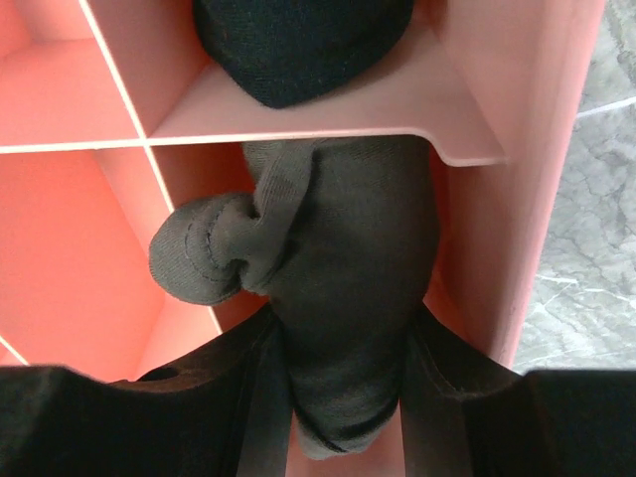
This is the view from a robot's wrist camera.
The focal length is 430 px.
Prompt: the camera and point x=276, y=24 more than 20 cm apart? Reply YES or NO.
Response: NO

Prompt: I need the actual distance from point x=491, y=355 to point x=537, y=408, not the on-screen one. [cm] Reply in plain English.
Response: The direct distance between point x=491, y=355 and point x=537, y=408 works out to 6.9 cm.

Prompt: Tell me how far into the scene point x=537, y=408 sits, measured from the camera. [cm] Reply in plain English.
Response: The distance from the camera to point x=537, y=408 is 3.1 cm.

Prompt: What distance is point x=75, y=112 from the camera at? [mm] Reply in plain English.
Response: Point x=75, y=112 appears at a camera distance of 96 mm.

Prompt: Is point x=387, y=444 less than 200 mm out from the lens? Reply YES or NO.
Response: YES

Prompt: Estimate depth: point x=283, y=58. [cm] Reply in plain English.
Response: Looking through the camera, point x=283, y=58 is about 7.8 cm away.

